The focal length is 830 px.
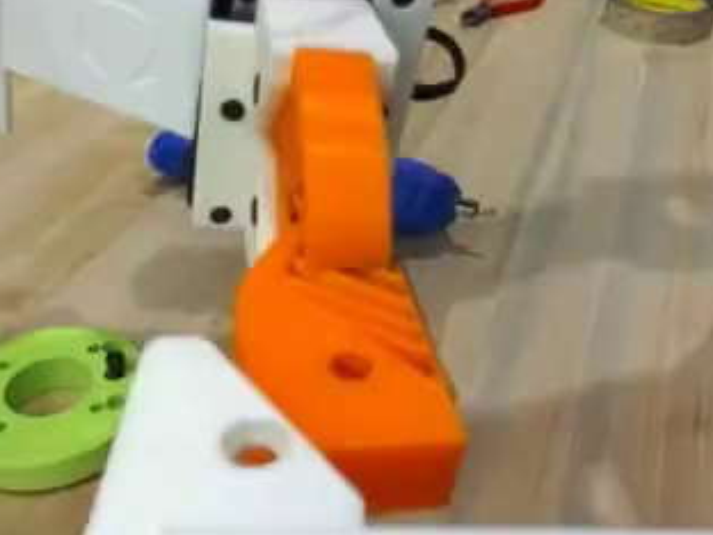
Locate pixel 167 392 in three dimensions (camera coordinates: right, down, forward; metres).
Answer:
(-0.037, 0.025, 0.166)

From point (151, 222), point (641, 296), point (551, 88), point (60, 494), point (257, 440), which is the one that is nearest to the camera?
point (257, 440)

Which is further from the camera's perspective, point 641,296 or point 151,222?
point 151,222

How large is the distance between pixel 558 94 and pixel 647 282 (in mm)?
255

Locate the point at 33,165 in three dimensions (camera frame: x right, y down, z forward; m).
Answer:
(-0.225, -0.071, 0.577)

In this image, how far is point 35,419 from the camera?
356 millimetres

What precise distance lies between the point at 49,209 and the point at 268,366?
1.393 ft

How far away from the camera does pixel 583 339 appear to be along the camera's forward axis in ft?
1.42

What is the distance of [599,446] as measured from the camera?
37.5 centimetres

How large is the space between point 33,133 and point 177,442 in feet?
1.73

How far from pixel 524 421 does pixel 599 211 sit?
0.656 feet

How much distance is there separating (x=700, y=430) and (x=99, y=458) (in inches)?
10.48

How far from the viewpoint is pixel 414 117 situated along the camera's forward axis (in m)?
0.64

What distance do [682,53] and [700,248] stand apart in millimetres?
327

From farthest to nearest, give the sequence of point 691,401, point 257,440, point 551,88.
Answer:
point 551,88
point 691,401
point 257,440

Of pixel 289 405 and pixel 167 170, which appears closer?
pixel 289 405

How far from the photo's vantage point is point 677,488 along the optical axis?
1.175ft

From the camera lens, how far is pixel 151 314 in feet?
1.47

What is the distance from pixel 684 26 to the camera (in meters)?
0.77

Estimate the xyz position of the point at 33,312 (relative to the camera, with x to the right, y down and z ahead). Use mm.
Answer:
(-173, 24, 448)

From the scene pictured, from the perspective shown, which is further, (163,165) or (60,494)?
(163,165)

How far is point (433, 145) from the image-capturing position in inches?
23.92

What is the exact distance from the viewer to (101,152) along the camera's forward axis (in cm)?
59.4
